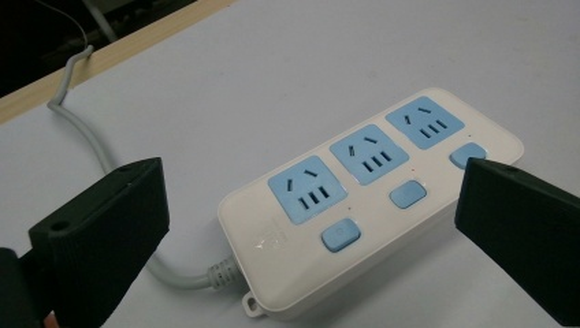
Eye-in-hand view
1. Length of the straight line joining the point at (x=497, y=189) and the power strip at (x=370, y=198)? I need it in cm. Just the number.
7.9
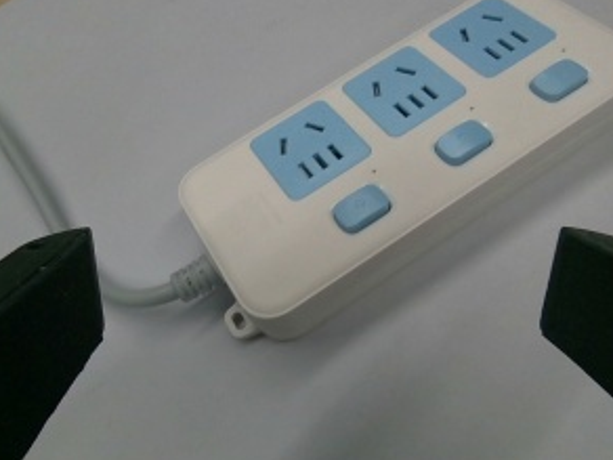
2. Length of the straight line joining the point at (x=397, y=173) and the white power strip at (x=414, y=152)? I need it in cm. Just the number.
1.0
